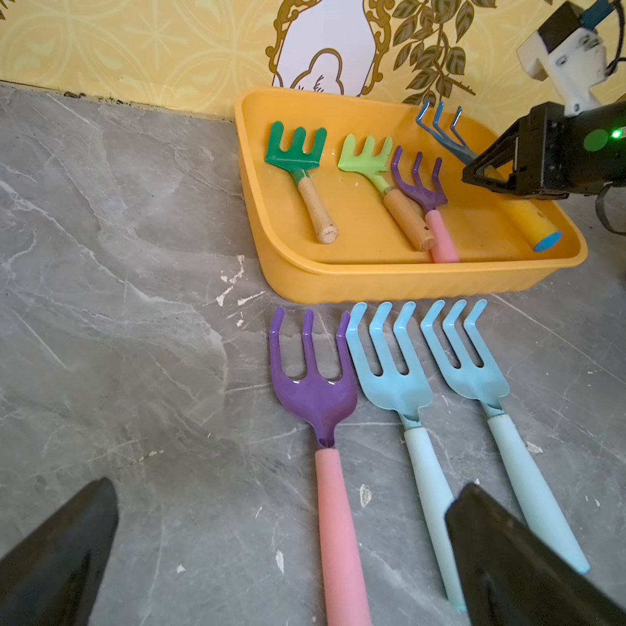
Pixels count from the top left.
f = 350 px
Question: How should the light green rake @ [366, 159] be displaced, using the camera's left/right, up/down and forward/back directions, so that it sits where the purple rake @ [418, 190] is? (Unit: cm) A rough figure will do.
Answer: Right: 7 centimetres / down: 4 centimetres / back: 1 centimetre

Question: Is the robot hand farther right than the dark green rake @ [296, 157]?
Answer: No

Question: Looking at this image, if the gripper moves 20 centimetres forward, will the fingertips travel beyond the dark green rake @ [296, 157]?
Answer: No

